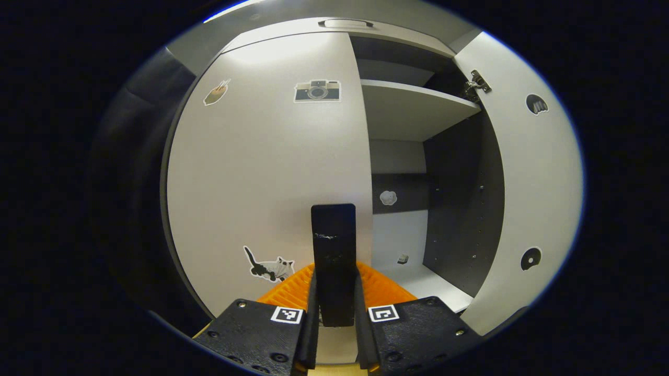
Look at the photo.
Is the distance from the camera to point (425, 253) greater than the distance to point (334, 178)? (yes/no) Answer: yes
How far away from the viewer does point (361, 202) sit? Answer: 14.8 cm
Who is nearer to the camera, point (209, 181) or point (420, 189)? Answer: point (209, 181)
Can you tell how far point (325, 150) is from the camera? Answer: 14.9 cm
Compute the depth of point (345, 302) in camera coordinates. Answer: 11.0 cm
Point (209, 181) is how far from point (325, 150)? Answer: 13.1 cm
